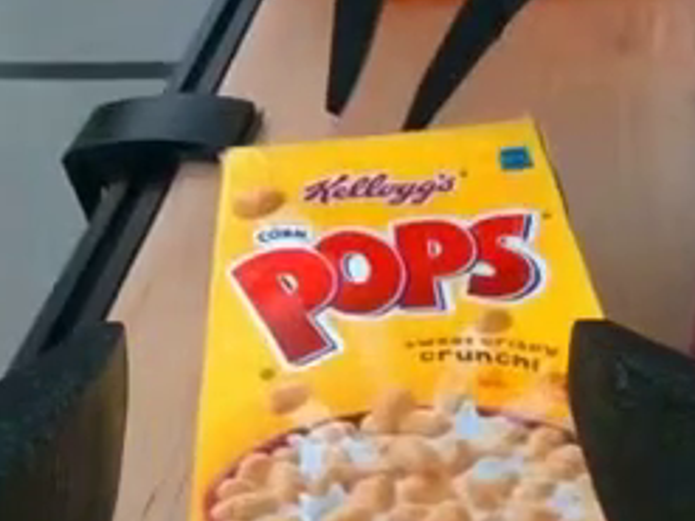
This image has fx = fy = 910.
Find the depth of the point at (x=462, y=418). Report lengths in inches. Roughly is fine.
6 in.
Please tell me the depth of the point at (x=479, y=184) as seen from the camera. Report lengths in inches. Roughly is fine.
8 in.
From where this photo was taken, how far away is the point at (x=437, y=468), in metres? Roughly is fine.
0.14 m.
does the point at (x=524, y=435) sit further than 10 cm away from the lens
Yes.
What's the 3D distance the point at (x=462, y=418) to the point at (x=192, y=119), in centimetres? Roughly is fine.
17 cm.
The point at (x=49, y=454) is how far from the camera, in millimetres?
77 mm.
